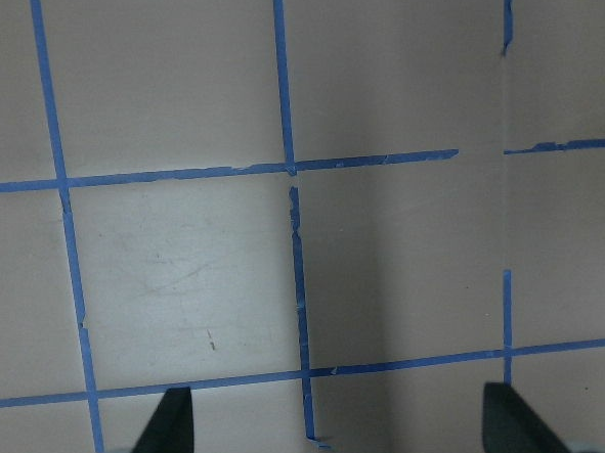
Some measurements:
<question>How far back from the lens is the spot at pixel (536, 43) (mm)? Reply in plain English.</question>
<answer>515 mm, roughly.</answer>
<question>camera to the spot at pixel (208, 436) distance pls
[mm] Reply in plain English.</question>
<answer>Roughly 554 mm from the viewpoint.</answer>
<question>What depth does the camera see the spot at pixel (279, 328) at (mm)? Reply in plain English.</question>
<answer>Approximately 541 mm.</answer>
